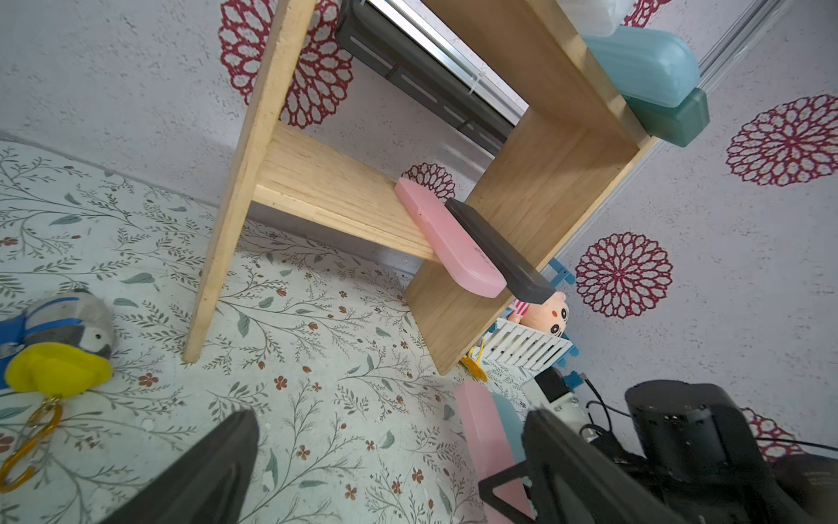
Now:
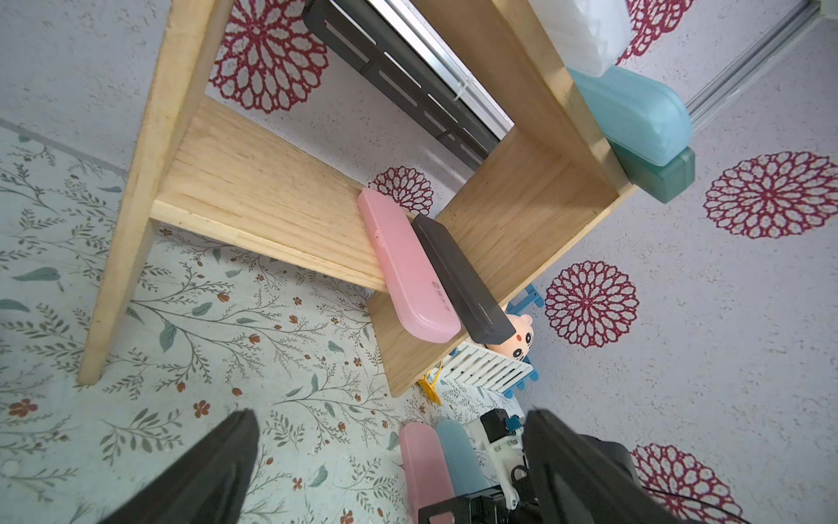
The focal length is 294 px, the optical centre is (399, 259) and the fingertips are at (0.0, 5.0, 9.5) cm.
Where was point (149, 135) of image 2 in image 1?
[258, 128]
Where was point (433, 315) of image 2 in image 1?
[482, 270]
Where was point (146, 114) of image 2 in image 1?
[257, 113]
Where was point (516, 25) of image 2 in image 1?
[533, 2]
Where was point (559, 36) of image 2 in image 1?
[572, 7]
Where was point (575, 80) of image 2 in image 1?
[588, 44]
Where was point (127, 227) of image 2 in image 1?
[235, 210]
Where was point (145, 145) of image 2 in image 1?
[254, 137]
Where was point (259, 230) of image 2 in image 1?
[330, 208]
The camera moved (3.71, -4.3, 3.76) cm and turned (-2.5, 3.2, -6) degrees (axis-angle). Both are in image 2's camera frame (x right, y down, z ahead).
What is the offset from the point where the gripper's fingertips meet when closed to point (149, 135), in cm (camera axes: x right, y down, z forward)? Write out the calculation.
Match in image 1: (258, 128)
Lens distortion: small
With the camera's turn undone = (258, 128) rotated by (2.5, -3.2, 6) degrees = (250, 93)
Shift in x = 250 − 149 = 101 px
Pixels from centre = 250 − 399 = -149 px
Depth = (focal length × move right − pixels from centre × move ahead) / shift = (294 × 3.71 − (-149) × 3.76) / 101 = (1090.74 − (-560.24)) / 101 = 1650.98 / 101 = 16.3 cm
Right of the camera ≈ -13.8 cm
Down from the camera ≈ -6.5 cm
Offset = (right, down, depth) − fingertips = (-13.8, -6.5, 16.3) − (0.0, 5.0, 9.5) = (-13.8, -11.5, 6.8) cm
If I closed now, would that point be between the fingertips? no
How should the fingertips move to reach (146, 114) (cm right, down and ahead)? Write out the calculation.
Match in image 1: (257, 113)
Lens distortion: small
With the camera's turn undone = (257, 113) rotated by (2.5, -3.2, 6) degrees = (250, 76)
Shift in x = 250 − 146 = 104 px
Pixels from centre = 250 − 399 = -149 px
Depth = (focal length × move right − pixels from centre × move ahead) / shift = (294 × 3.71 − (-149) × 3.76) / 104 = (1090.74 − (-560.24)) / 104 = 1650.98 / 104 = 15.9 cm
Right of the camera ≈ -13.6 cm
Down from the camera ≈ -7.4 cm
Offset = (right, down, depth) − fingertips = (-13.6, -7.4, 15.9) − (0.0, 5.0, 9.5) = (-13.6, -12.4, 6.4) cm
If I closed now, would that point be between the fingertips? no
